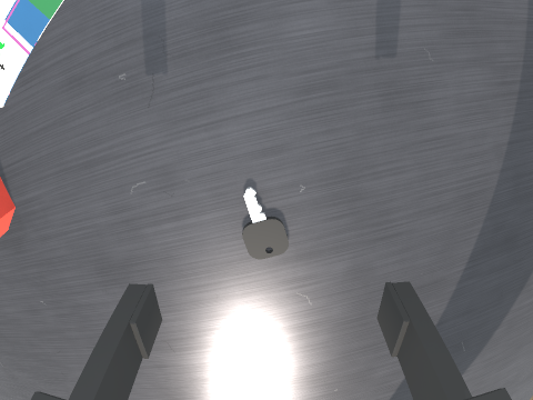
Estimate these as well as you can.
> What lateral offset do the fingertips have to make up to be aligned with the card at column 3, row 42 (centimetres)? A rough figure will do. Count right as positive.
-14
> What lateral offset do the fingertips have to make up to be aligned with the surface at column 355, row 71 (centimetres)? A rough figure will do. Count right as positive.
4
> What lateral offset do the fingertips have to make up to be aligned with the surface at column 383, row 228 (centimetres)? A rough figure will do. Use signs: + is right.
6
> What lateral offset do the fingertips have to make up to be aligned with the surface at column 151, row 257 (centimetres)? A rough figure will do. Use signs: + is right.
-7
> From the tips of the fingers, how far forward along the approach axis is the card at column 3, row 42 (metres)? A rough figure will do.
0.05
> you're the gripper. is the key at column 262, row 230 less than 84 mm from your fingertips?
Yes
